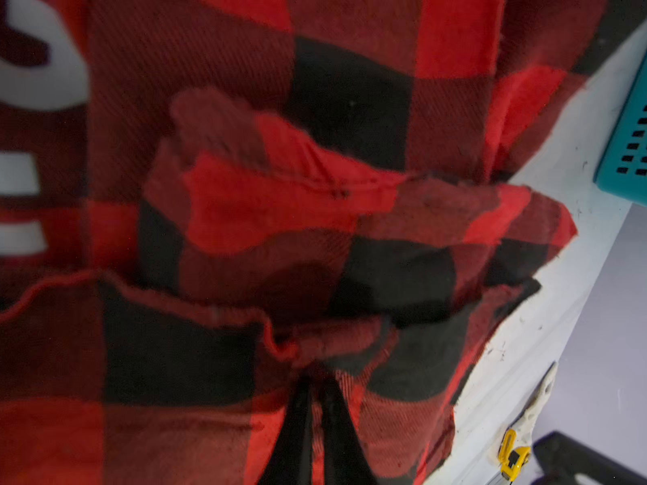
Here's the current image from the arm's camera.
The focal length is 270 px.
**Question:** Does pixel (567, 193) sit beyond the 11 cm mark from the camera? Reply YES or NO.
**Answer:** YES

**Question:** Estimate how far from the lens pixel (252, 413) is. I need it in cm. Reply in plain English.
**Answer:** Roughly 8.6 cm from the viewpoint.

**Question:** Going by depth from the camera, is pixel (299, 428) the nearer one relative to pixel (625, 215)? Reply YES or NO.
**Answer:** YES

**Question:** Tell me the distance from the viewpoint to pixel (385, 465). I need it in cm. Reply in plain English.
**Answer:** Maybe 11.5 cm.

